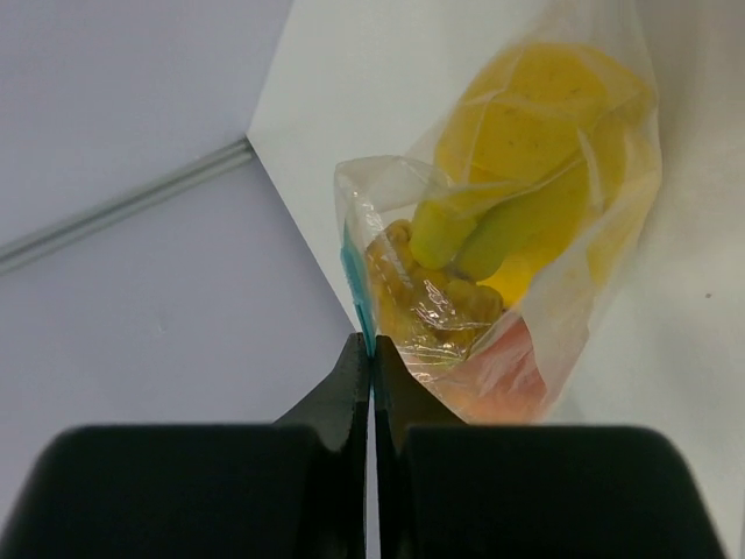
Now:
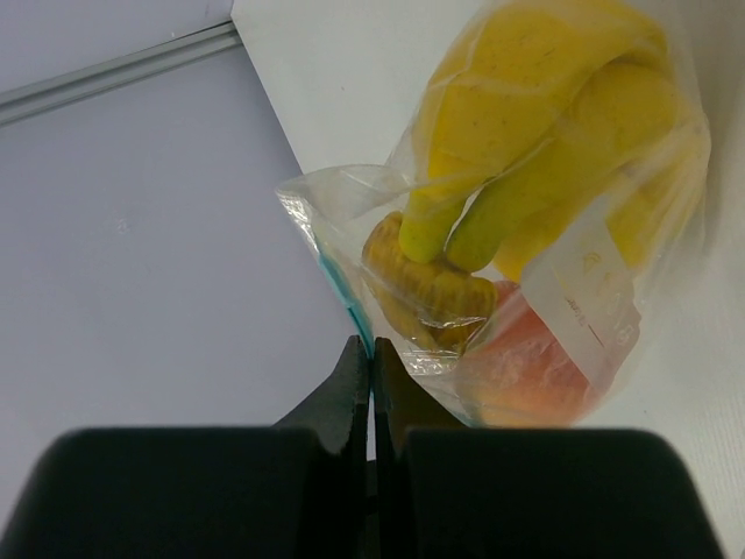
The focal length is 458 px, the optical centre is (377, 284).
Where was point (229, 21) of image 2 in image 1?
[245, 139]
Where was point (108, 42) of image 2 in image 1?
[143, 173]
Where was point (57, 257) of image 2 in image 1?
[98, 365]
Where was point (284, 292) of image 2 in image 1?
[308, 377]
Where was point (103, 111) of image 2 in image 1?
[136, 229]
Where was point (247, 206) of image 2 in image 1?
[268, 300]
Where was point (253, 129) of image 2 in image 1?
[270, 230]
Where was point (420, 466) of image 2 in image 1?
on the gripper
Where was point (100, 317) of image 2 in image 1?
[138, 418]
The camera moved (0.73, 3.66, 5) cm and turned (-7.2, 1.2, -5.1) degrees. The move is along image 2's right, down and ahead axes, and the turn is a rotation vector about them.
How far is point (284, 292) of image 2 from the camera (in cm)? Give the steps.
Same point in image 1: (308, 377)
Lens distortion: small
Corrected for the turn = (308, 377) rotated by (7.2, -1.2, 5.1) degrees = (294, 312)
Disparity in y = 312 - 292 = 20 px
Pixels from centre = 312 - 284 = 28 px
Depth = (focal length · move down - pixels from centre · move ahead) / disparity = (458 · 3.66 - 28 · 5) / 20 = (1676.28 - 140) / 20 = 1536.28 / 20 = 76.8 cm
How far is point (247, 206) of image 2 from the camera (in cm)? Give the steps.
Same point in image 1: (268, 300)
Lens distortion: small
Corrected for the turn = (268, 300) rotated by (7.2, -1.2, 5.1) degrees = (259, 232)
Disparity in y = 232 - 206 = 26 px
Pixels from centre = 232 - 284 = -52 px
Depth = (focal length · move down - pixels from centre · move ahead) / disparity = (458 · 3.66 - (-52) · 5) / 26 = (1676.28 - (-260)) / 26 = 1936.28 / 26 = 74.5 cm
